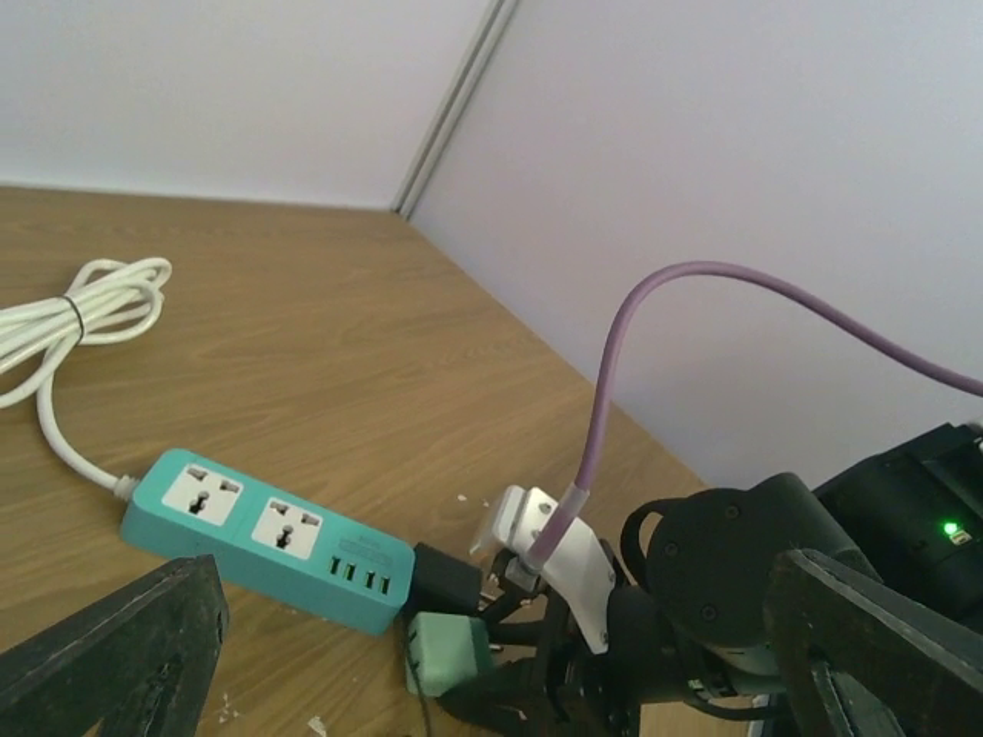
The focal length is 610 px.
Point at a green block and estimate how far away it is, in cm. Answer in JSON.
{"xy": [449, 644], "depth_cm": 34.4}
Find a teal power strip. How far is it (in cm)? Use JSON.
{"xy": [281, 545], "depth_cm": 33.3}
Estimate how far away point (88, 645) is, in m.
0.067
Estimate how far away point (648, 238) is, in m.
0.757
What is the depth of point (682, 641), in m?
0.271
